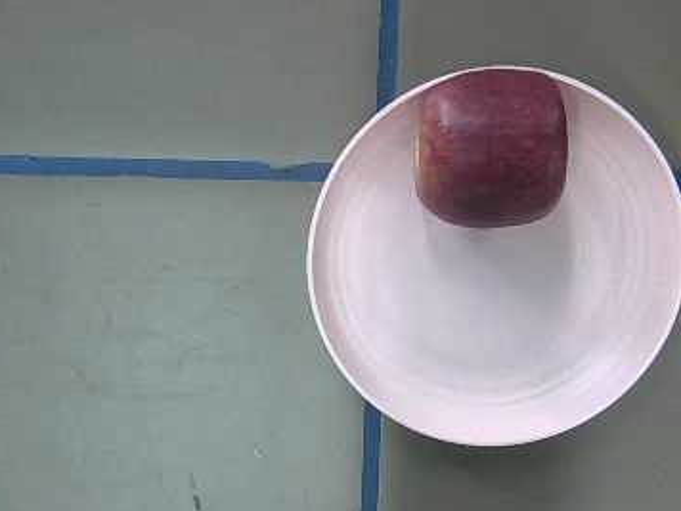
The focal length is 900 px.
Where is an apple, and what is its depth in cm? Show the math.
Location: (492, 127)
Edges: (491, 69), (491, 226)
Apparent span = 226 - 69 = 157 px
Actual span ~ 7.1 cm
Distance = focal length * actual span / apparent span = 900 * 7.1 / 157 = 40.7 cm
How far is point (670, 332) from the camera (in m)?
0.497
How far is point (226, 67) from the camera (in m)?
0.470
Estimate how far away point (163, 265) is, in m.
0.495
